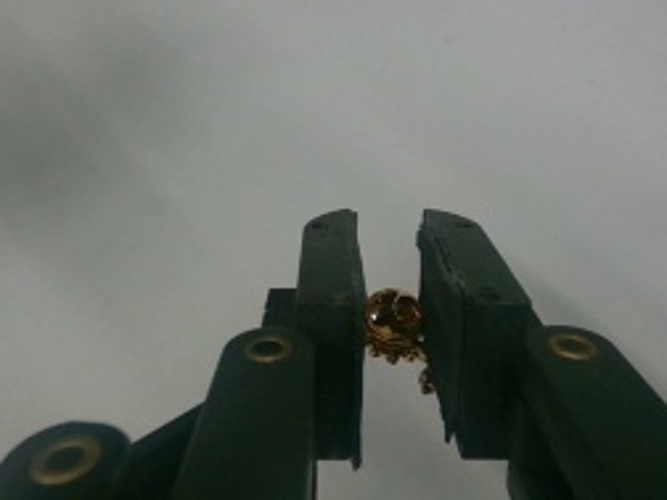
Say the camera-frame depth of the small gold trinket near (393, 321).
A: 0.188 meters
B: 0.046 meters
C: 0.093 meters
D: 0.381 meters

C

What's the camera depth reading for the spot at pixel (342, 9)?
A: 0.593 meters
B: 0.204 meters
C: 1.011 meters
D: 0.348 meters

B

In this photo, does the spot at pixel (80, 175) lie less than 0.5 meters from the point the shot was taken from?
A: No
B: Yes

B

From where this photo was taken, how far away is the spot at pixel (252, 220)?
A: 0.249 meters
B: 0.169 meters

B

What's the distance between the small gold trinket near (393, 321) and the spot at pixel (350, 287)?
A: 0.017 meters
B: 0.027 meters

A

